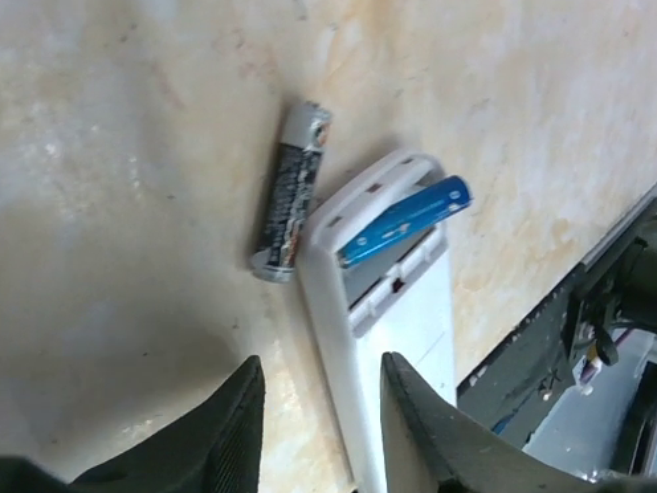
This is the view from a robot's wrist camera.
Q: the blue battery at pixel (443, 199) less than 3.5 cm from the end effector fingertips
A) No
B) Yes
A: A) No
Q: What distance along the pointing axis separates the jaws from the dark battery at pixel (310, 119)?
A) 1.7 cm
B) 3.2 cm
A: B) 3.2 cm
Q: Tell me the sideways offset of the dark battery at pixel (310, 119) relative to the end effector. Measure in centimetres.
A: left 0.4 cm
